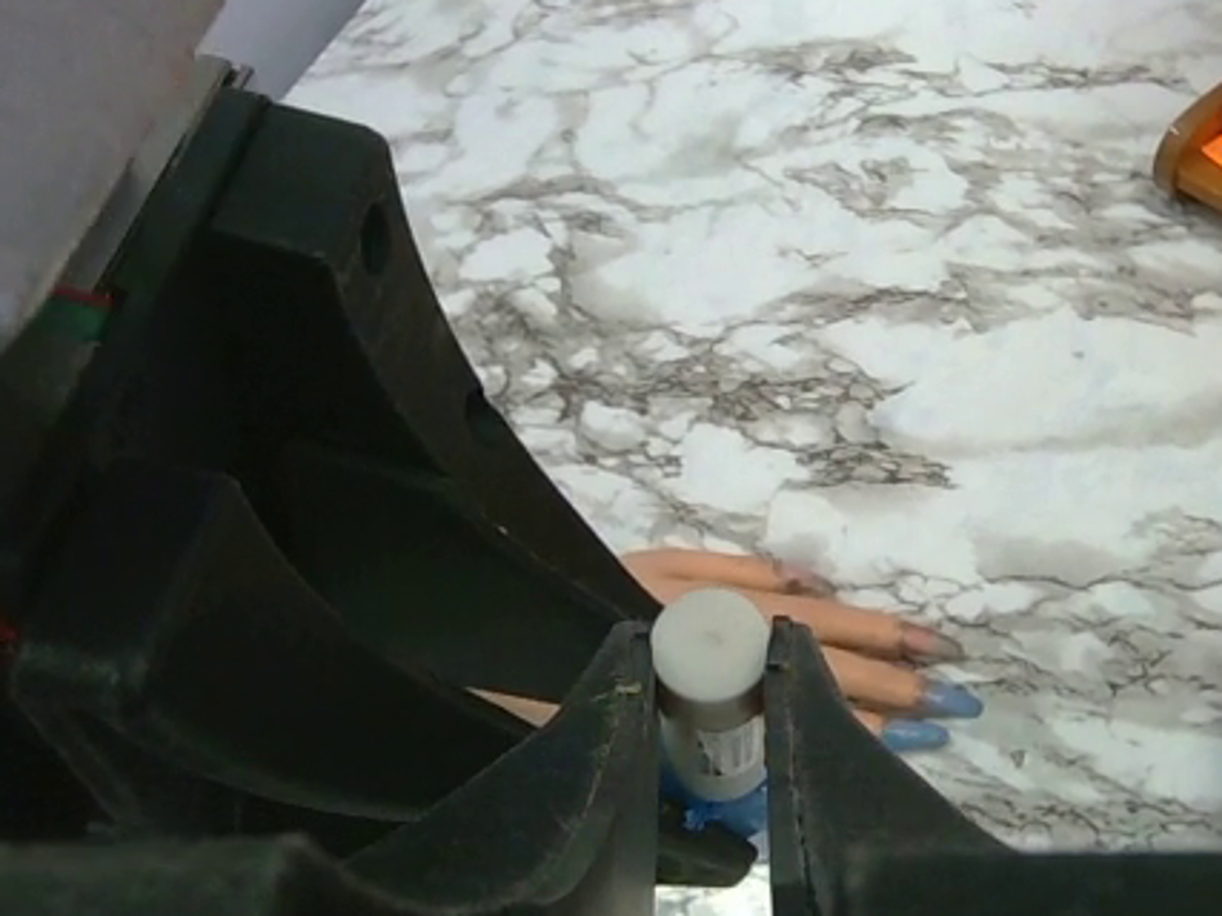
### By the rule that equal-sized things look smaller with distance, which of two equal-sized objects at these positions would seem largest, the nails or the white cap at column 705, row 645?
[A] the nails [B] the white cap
B

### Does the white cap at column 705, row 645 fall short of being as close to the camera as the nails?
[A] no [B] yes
A

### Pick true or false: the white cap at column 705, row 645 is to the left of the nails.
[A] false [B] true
B

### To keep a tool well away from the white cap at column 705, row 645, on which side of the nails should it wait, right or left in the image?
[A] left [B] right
B

